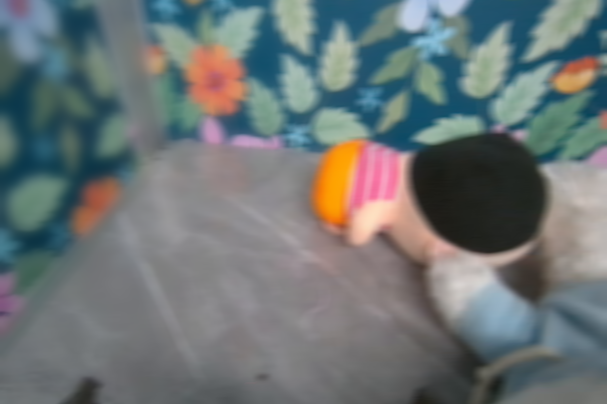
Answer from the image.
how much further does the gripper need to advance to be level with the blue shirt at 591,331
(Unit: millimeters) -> ~44 millimetres
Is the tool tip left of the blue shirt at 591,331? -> yes
